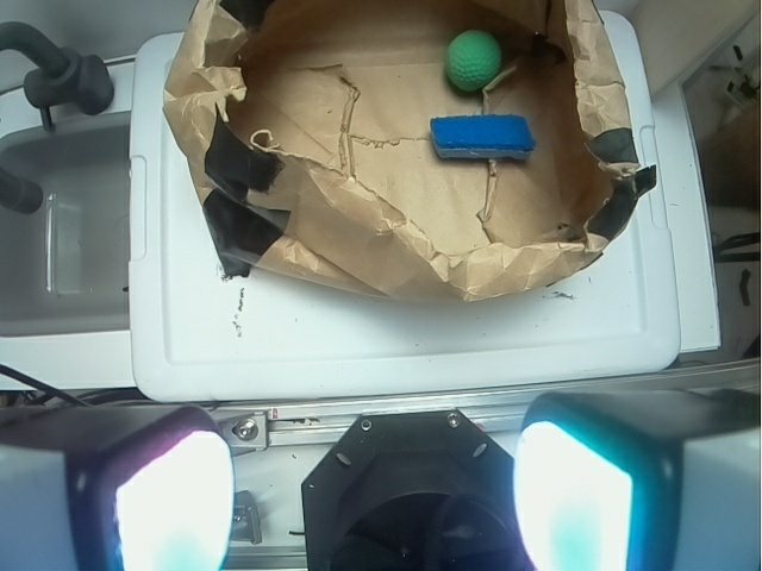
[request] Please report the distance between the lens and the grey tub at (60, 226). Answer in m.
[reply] 0.311 m
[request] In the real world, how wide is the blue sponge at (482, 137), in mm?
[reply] 32 mm
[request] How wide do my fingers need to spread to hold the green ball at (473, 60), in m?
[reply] 0.046 m
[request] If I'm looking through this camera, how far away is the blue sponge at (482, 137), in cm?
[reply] 28.5 cm
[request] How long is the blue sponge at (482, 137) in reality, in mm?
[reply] 75 mm
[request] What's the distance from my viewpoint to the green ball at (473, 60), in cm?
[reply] 28.5 cm
